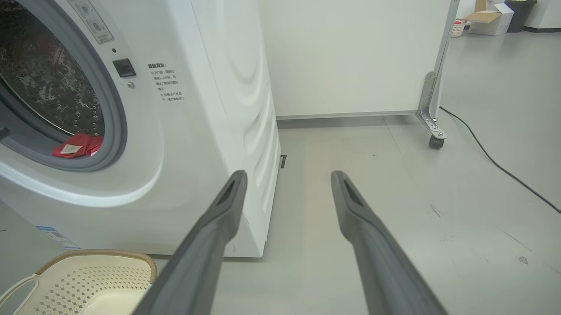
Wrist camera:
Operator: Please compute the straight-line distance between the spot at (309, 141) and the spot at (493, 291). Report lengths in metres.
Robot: 0.707 m.
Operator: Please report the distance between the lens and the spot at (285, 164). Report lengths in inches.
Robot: 32.1 in.
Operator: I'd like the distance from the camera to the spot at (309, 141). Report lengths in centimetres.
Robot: 92.1 cm.
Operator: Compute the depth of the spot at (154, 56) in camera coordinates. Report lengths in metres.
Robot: 0.233 m.
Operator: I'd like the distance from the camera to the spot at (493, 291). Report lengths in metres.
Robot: 0.397 m.
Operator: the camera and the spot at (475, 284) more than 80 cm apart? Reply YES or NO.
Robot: NO.
